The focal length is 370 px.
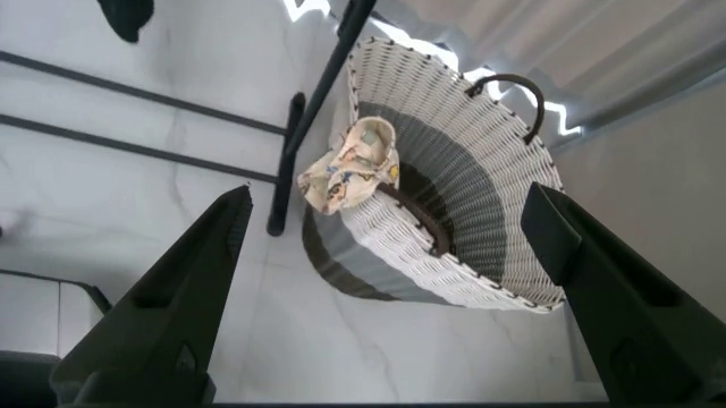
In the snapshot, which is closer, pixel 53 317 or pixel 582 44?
pixel 53 317

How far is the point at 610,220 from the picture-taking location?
3.634 ft

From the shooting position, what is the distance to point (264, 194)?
2.931 ft

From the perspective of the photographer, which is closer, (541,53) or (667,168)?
(667,168)

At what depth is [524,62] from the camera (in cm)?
126.7

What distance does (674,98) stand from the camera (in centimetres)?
105.4

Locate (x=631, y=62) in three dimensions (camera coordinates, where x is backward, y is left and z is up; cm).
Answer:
(-124.8, -93.2, 49.0)

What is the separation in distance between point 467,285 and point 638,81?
1.255 meters

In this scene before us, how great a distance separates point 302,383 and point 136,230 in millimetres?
475

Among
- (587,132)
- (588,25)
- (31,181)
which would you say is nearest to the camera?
(31,181)

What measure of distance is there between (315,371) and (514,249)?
0.495 m

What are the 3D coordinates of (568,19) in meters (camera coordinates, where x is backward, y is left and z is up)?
(-1.105, -0.634, 0.564)

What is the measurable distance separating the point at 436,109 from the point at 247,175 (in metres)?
0.469

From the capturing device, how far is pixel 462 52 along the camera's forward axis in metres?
1.291

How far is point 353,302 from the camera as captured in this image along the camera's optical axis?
892 millimetres

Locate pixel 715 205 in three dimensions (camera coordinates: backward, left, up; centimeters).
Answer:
(-90.6, -88.6, -0.1)

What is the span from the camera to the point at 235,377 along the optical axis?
74.4 centimetres

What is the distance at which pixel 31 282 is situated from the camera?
46.5cm

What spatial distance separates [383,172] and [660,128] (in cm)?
105.2

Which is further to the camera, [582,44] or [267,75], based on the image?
[582,44]

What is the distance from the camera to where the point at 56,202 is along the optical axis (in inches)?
28.17

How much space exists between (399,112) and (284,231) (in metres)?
0.387

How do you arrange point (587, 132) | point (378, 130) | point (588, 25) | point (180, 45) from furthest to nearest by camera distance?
point (587, 132), point (588, 25), point (180, 45), point (378, 130)
